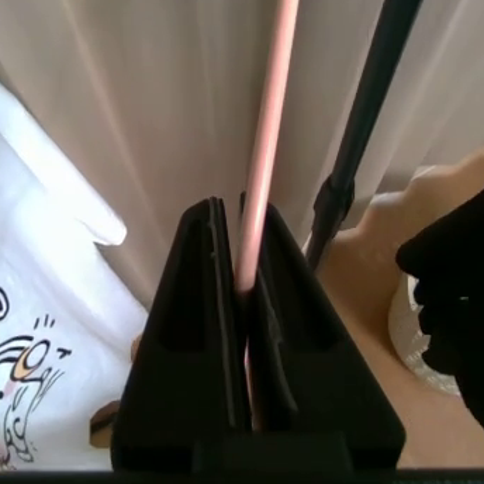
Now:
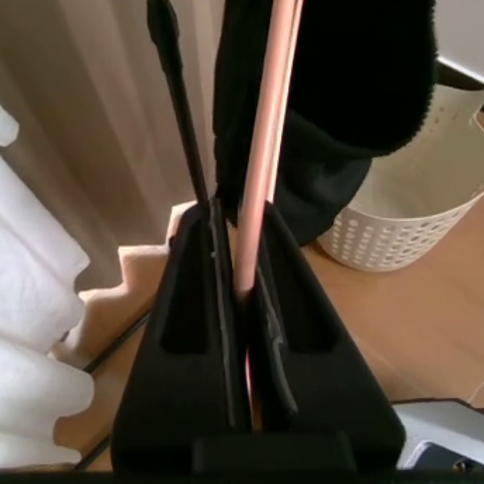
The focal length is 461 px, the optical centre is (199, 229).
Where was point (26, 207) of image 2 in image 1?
[109, 293]
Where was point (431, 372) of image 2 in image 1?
out of view
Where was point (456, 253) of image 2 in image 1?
out of view
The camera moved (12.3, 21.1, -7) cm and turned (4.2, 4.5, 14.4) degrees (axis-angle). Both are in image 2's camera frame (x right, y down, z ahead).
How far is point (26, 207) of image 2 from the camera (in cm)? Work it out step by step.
In image 1: (109, 293)
Lens distortion: small
With the camera's turn undone = (109, 293) rotated by (-4.2, -4.5, -14.4) degrees = (93, 355)
Shift in y = 355 − 207 = 148 px
Pixels from centre = 355 − 229 = 126 px
Depth = (focal length × move down − pixels from centre × move ahead) / shift = (461 × 21.1 − 126 × (-7)) / 148 = (9727.1 − (-882)) / 148 = 10609.1 / 148 = 71.7 cm
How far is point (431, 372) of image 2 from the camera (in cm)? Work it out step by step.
In image 1: out of view, so can't triangulate
Depth by eye ≈ 101.1 cm
